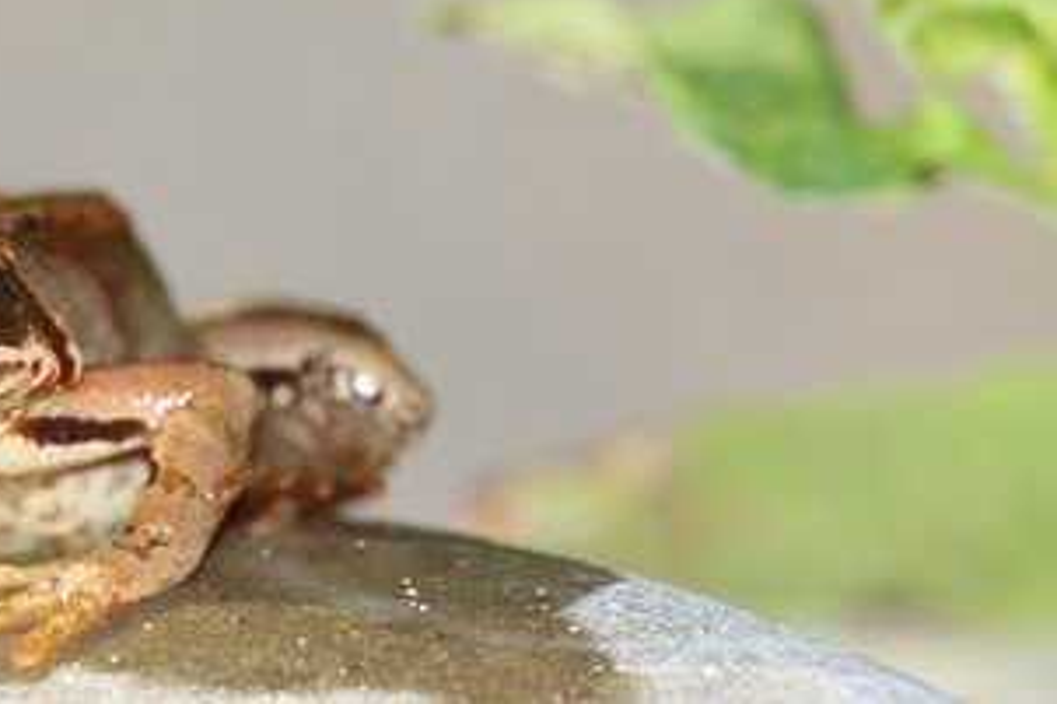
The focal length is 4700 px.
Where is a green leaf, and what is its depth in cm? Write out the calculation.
Pixel: (729, 82)
Opposite edges: (456, 5), (960, 159)
Span in pixels = √((960 − 456)² + (159 − 5)²) = 527 px
Real span ≈ 2.6 cm
Distance = focal length × real span ÷ span in pixels = 4700 × 2.6 ÷ 527 = 23.2 cm
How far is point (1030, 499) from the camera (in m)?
0.256
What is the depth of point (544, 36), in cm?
23.8
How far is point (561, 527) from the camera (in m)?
0.259
